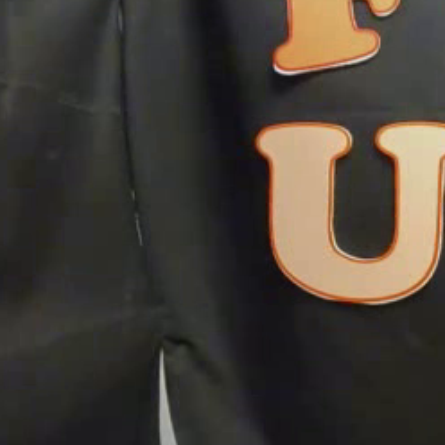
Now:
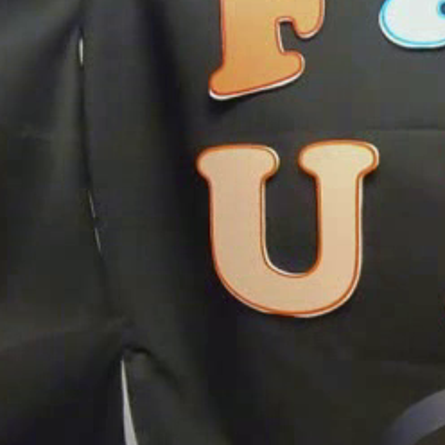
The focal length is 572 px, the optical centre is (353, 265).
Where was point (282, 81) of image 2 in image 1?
[357, 59]
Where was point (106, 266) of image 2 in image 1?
[145, 252]
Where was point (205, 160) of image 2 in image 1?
[266, 138]
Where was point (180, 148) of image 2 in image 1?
[232, 126]
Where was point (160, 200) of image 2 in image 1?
[206, 180]
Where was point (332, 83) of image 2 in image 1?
[409, 64]
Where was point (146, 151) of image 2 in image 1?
[192, 128]
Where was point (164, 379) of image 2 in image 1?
[204, 373]
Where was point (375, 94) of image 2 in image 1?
out of view
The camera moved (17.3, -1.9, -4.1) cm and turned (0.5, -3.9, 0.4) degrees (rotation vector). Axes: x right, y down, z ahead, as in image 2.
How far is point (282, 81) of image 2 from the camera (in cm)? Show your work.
Same point in image 1: (357, 59)
Lens distortion: too large to triangulate
Depth by eye ≈ 89.2 cm
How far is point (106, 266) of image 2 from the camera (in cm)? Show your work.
Same point in image 1: (145, 252)
Lens distortion: too large to triangulate
Depth by eye ≈ 103.7 cm
